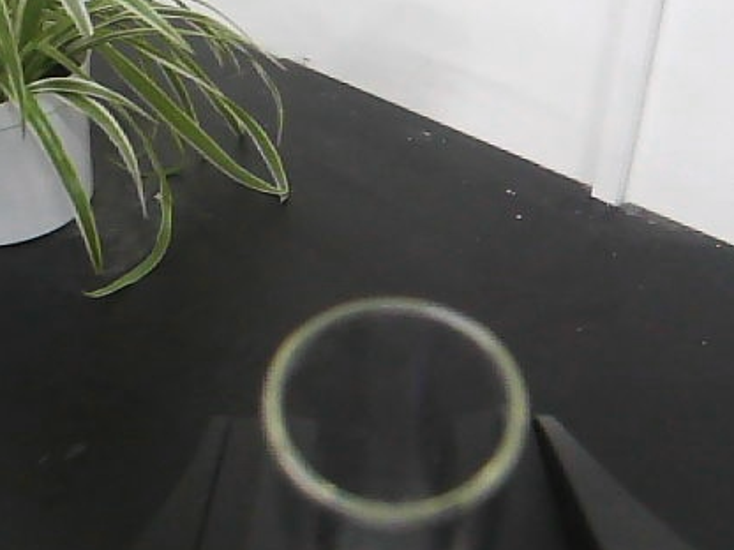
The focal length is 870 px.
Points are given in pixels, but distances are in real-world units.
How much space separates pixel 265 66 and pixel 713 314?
22.85 inches

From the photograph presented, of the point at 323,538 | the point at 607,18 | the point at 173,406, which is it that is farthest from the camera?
the point at 607,18

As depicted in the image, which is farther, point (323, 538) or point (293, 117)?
point (293, 117)

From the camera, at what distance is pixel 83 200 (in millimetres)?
557

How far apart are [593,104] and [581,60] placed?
0.040 m

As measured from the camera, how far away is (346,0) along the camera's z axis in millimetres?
915

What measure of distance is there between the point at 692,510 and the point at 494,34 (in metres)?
0.465

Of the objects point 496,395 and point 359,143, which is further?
point 359,143

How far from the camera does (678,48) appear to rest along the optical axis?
2.240 feet

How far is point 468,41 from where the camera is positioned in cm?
82.6

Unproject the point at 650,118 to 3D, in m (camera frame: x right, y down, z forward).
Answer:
(0.237, -0.131, 0.727)

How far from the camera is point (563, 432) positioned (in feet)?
0.362

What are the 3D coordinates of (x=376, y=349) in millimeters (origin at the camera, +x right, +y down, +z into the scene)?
(1, 9, 100)

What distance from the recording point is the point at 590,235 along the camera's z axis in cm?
73.6

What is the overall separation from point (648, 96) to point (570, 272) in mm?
164

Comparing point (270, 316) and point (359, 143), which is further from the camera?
point (359, 143)

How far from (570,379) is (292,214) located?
0.289 metres

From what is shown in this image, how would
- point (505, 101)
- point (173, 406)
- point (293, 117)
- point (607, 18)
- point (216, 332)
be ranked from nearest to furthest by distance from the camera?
point (173, 406), point (216, 332), point (607, 18), point (505, 101), point (293, 117)

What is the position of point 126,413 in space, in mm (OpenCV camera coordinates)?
(-155, 90, 573)

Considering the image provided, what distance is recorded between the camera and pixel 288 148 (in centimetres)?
85.3

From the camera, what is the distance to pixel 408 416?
3.98 inches

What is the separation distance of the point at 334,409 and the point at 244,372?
1.686 feet

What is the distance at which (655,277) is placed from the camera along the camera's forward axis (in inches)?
27.19
